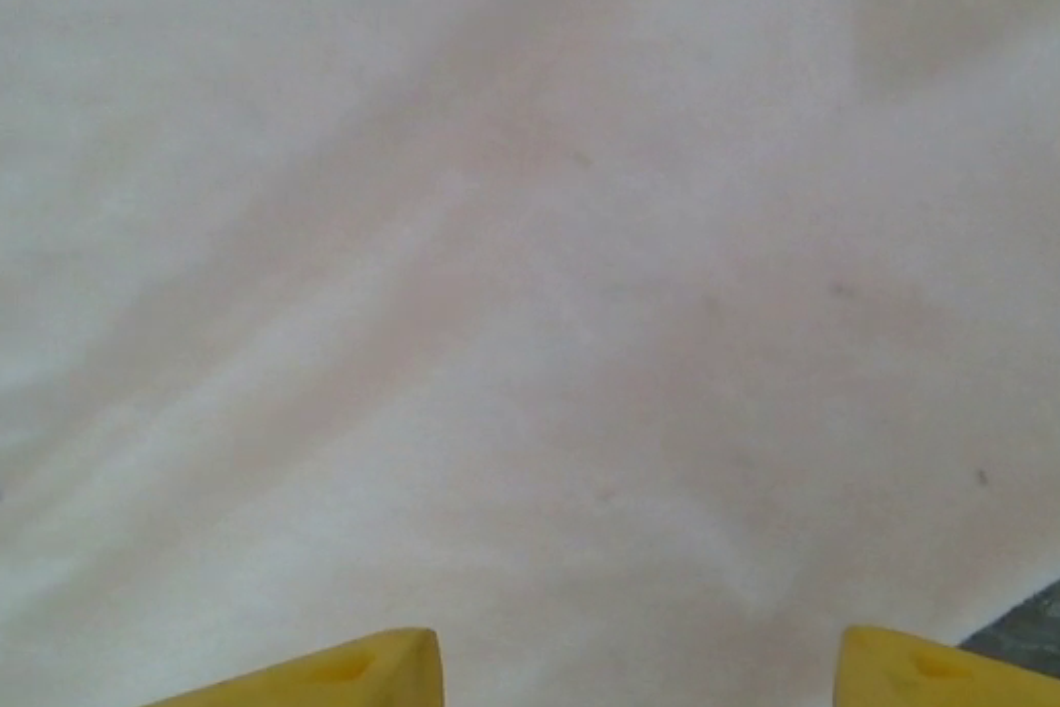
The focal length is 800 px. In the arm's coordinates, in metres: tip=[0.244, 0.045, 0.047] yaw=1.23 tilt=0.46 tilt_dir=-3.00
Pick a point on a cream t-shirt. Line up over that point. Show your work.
Cream t-shirt: pixel (589, 287)
Going straight down, the gripper lands at: (691, 565)
Offset right in the picture ≈ -0.017 m
Offset up in the picture ≈ 0.046 m
Picture right, in the arm's axes = (cos(yaw), sin(yaw)) = (cos(1.23), sin(1.23)) = (0.334, 0.942)
Picture up, in the arm's axes = (-sin(yaw), cos(yaw)) = (-0.942, 0.334)
Move = offset right × picture right + offset up × picture up = -0.017 × (0.334, 0.942) + 0.046 × (-0.942, 0.334) = (-0.049, -0.001) m
Target = tip + move = (0.244, 0.045) + (-0.049, -0.001) = (0.195, 0.044) m
Length of the move = √((-0.049)² + (-0.001)²) = 0.049 m
Lined up already (within 0.02 m)? 0.049 ≥ 0.02, so no
